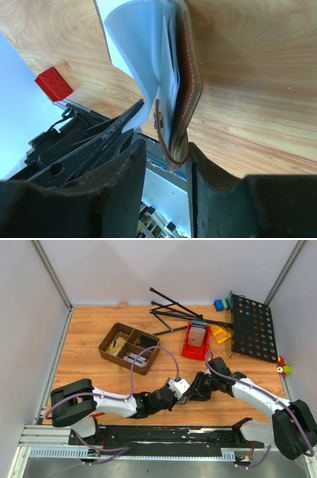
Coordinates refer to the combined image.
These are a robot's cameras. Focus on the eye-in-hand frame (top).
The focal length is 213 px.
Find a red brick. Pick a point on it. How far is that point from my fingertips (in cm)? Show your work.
Where the fingertips would meet: pixel (165, 143), depth: about 14.9 cm
Red brick: pixel (54, 84), depth: about 42.7 cm
Forward = object depth - fingertip depth = 42.7 - 14.9 = 27.8 cm
Right of the fingertips: about -23.7 cm
Down from the fingertips: about -8.5 cm
Straight-line distance = sqrt(forward^2 + right^2 + down^2) = sqrt(27.8^2 + (-23.7)^2 + (-8.5)^2) = 37.5 cm
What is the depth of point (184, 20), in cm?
11.6
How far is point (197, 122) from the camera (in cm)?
21.0
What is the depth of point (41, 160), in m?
0.182
